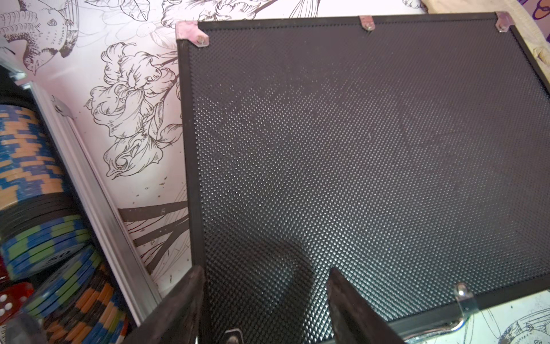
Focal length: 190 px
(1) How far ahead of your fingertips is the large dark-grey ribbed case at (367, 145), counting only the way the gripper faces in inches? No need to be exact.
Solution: 2 in
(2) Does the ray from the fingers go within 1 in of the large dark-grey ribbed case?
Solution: no
